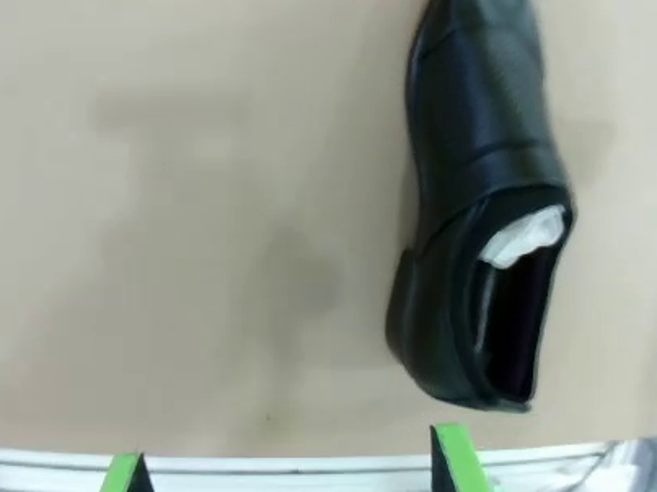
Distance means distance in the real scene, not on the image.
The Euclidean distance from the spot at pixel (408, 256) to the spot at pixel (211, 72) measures 15 centimetres.
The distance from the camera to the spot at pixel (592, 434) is 46 centimetres.
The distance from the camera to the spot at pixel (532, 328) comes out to 31 centimetres.
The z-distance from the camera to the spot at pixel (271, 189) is 33 centimetres.
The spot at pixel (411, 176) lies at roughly 36 centimetres from the camera.
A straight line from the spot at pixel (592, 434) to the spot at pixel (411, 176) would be 28 centimetres long.
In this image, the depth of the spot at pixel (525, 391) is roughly 30 centimetres.
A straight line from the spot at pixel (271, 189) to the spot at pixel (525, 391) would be 18 centimetres long.
